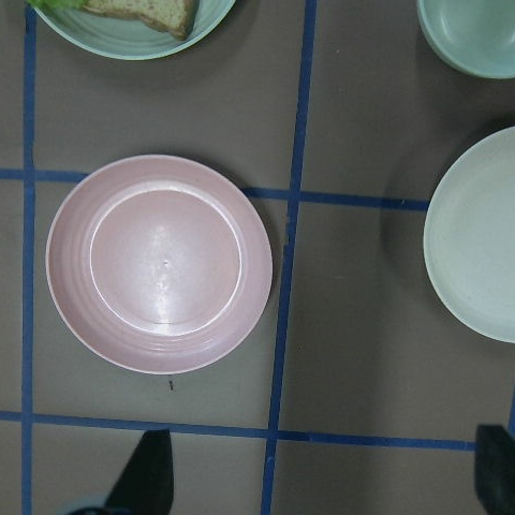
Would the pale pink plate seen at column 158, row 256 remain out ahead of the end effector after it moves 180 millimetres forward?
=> Yep.
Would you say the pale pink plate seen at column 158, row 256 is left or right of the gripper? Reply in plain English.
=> With respect to the fingers, the pale pink plate seen at column 158, row 256 is located on the left.
